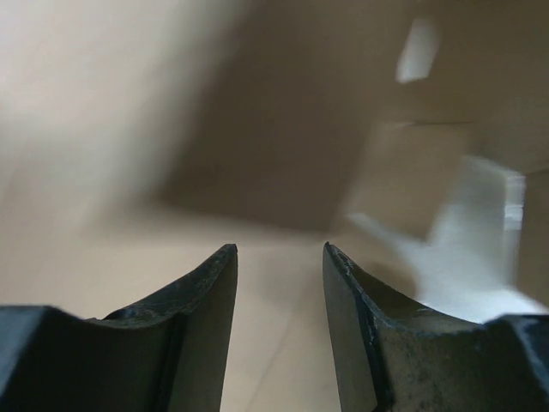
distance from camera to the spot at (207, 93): 22.4 cm
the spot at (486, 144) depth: 17.9 cm
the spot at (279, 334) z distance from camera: 20.4 cm
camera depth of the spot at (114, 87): 24.5 cm
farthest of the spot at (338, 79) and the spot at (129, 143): the spot at (129, 143)
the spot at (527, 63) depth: 17.4 cm
